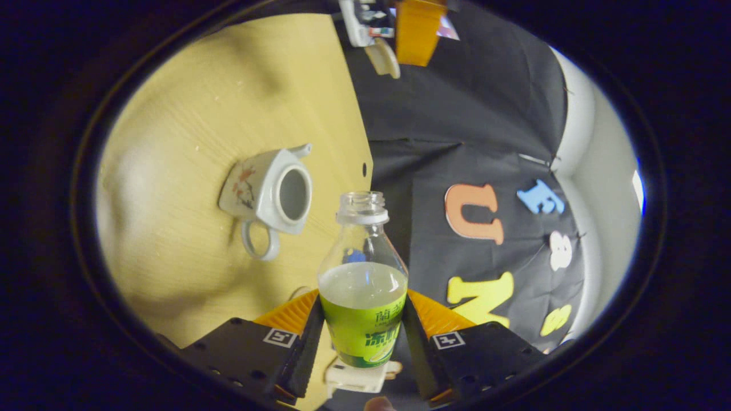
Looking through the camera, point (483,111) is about 75.9 centimeters away.
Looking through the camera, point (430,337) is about 6.4 centimeters away.
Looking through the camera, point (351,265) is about 10.1 centimeters away.
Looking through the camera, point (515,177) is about 84.9 centimeters away.
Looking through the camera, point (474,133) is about 90.6 centimeters away.
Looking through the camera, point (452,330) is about 6.9 centimeters away.
